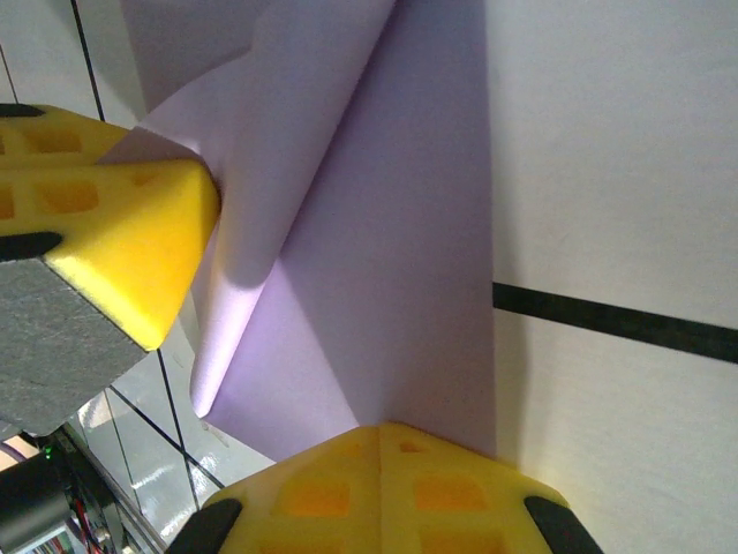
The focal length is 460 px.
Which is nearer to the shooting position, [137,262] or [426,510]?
[426,510]

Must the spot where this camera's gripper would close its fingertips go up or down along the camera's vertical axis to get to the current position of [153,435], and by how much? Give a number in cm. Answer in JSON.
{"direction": "down", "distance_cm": 3.9}

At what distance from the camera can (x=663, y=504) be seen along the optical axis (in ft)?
0.192

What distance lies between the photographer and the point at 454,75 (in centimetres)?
6.0

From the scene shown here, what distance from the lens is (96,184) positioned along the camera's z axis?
86 mm

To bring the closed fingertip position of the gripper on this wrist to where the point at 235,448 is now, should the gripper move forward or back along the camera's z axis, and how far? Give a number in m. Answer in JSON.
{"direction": "forward", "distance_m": 0.058}

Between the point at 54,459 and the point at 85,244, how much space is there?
1.348ft

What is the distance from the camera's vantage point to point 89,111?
0.150 m

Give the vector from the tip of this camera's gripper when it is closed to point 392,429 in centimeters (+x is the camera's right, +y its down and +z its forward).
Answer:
(0.2, -0.7, -0.8)

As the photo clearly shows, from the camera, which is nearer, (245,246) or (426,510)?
(426,510)

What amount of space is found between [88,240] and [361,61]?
5.4 centimetres

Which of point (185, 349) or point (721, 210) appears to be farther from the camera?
point (185, 349)

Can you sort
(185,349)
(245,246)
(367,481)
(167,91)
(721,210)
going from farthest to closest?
(185,349) → (167,91) → (245,246) → (367,481) → (721,210)

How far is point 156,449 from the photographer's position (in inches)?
8.60

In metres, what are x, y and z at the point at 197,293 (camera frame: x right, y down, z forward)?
(-0.050, 0.004, 0.134)

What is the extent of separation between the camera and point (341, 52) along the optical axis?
62 mm

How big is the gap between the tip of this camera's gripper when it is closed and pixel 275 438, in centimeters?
4.4

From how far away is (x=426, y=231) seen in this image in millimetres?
71

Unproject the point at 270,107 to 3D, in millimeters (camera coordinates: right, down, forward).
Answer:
(-15, -26, 69)

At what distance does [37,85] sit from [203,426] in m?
0.150

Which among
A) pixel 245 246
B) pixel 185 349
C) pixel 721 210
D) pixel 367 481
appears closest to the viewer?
pixel 721 210

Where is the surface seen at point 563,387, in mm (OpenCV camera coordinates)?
(27, 15, 63)

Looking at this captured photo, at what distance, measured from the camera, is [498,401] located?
0.234ft

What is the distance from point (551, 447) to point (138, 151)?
96 millimetres

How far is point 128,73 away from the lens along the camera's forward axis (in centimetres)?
12.4

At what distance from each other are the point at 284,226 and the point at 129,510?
32.5 centimetres
